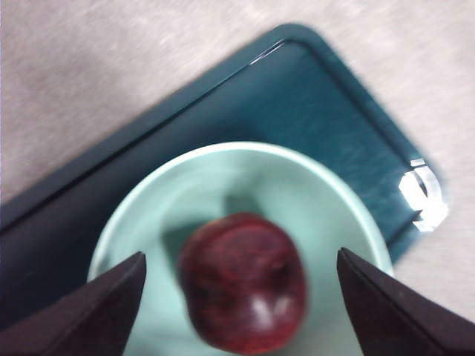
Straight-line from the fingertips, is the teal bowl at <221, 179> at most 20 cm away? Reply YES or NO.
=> YES
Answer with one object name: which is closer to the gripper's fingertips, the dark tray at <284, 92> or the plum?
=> the plum
